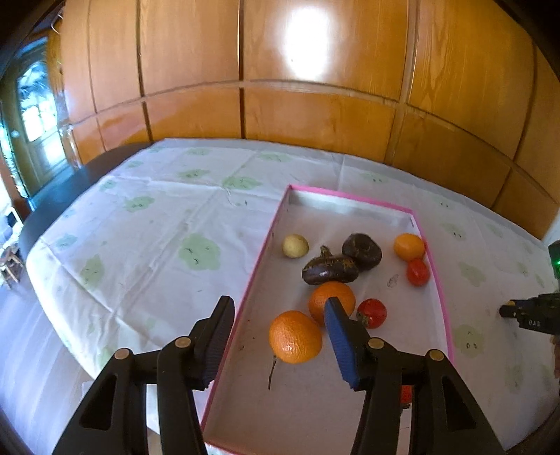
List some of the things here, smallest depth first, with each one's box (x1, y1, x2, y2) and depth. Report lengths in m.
- white tray with pink rim: [202, 185, 453, 455], 0.129 m
- orange fruit: [269, 310, 322, 364], 0.140 m
- orange fruit: [308, 281, 356, 327], 0.165 m
- red tomato: [357, 299, 387, 329], 0.166 m
- dark brown eggplant: [302, 245, 359, 285], 0.180 m
- red tomato: [406, 259, 430, 286], 0.200 m
- dark brown eggplant: [342, 233, 382, 272], 0.212 m
- orange fruit: [393, 233, 425, 262], 0.221 m
- small yellow-green fruit: [282, 234, 309, 258], 0.221 m

